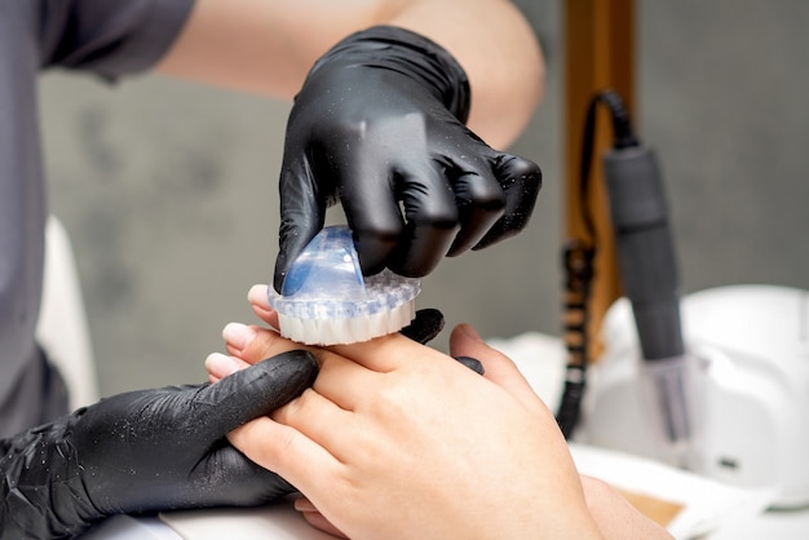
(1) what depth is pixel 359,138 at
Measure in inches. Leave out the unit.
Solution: 22.7
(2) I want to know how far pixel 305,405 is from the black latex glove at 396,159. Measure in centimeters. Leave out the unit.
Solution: 11.3
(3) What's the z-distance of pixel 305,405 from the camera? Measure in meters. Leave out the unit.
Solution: 0.571
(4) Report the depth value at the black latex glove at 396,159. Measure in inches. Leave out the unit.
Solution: 22.3
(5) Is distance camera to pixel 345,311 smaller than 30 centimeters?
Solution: No.
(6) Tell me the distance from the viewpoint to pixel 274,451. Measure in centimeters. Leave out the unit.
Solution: 55.9
